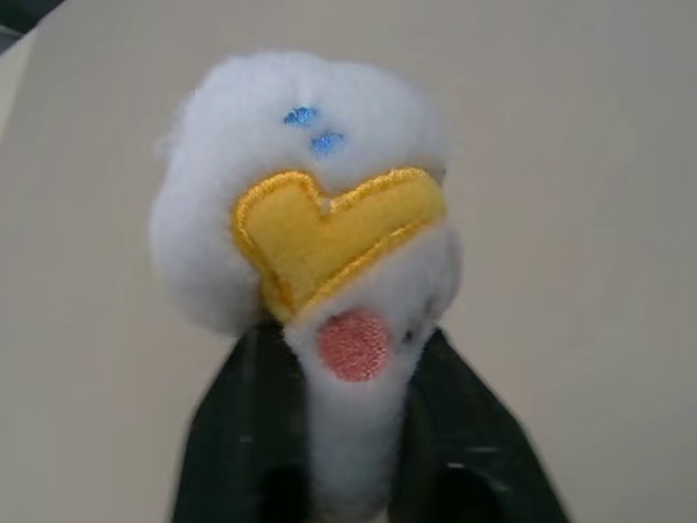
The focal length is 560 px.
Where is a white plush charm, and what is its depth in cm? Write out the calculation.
Location: (300, 212)
Edge pixels: (153, 254), (440, 314)
Span in the image = sqrt((440 - 153)^2 + (314 - 254)^2) = 293 px
Actual span ≈ 3.9 cm
Depth = focal length * actual span / span in the image = 560 * 3.9 / 293 = 7.5 cm
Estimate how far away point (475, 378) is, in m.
0.071
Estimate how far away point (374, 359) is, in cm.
6.7
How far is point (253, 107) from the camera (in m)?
0.075
